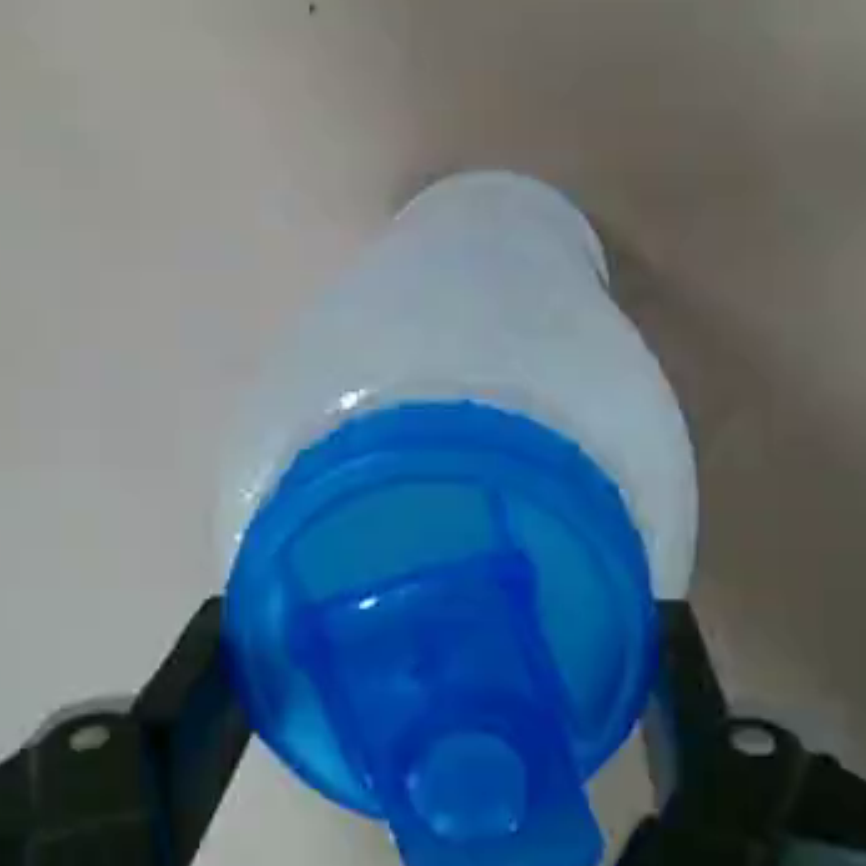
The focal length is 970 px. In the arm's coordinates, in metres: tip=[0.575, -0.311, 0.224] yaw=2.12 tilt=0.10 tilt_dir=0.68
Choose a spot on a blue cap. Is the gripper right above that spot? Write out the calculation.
Blue cap: at (435, 625)
Where the gripper would land: (452, 637)
Error right in the picture ≈ -0.001 m
Error up in the picture ≈ 0.018 m
Picture right, in the arm's axes = (cos(yaw), sin(yaw)) = (cos(2.12), sin(2.12)) = (-0.522, 0.853)
Picture up, in the arm's axes = (-sin(yaw), cos(yaw)) = (-0.853, -0.522)
Move = error right × picture right + error up × picture up = -0.001 × (-0.522, 0.853) + 0.018 × (-0.853, -0.522) = (-0.015, -0.010) m
Goal = tip + move = (0.575, -0.311) + (-0.015, -0.010) = (0.560, -0.321) m
Length of the move = √((-0.015)² + (-0.010)²) = 0.018 m
Lined up (within 0.02 m)? 0.018 < 0.02, so yes
